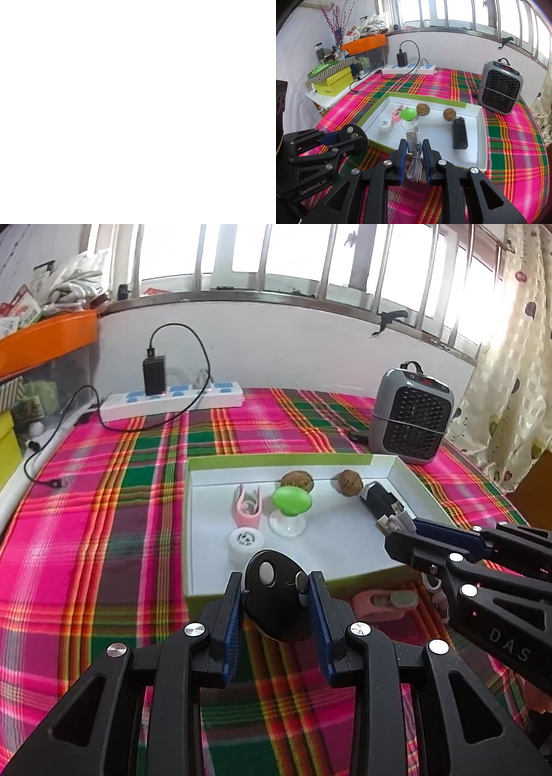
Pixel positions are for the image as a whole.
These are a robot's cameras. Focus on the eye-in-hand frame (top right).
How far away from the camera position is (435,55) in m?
0.498

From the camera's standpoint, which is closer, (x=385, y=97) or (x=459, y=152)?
(x=459, y=152)

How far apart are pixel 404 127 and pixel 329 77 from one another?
1.325ft

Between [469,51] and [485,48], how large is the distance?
0.096 m

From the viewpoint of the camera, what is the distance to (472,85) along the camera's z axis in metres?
0.343

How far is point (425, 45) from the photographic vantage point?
48.2 cm

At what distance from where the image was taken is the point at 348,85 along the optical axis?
17.70 inches

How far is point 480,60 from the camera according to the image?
15.93 inches

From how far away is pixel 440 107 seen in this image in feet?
0.800

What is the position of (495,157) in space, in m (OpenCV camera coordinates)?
(0.159, 0.081, 0.146)

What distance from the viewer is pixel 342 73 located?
1.279 ft

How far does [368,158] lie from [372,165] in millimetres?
17

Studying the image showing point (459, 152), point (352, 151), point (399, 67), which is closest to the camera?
point (352, 151)

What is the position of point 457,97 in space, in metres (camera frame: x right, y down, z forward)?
(0.130, -0.054, 0.290)

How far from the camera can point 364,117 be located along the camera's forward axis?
0.684ft

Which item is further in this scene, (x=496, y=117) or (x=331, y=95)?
(x=331, y=95)

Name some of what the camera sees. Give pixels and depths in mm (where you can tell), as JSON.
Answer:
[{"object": "pink clip", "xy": [396, 113], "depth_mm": 237}, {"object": "folded grey USB cable", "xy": [414, 146]}, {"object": "white round case", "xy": [386, 126], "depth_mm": 206}, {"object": "green-topped suction cup", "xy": [409, 114], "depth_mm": 207}]

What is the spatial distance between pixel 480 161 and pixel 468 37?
52.8 cm
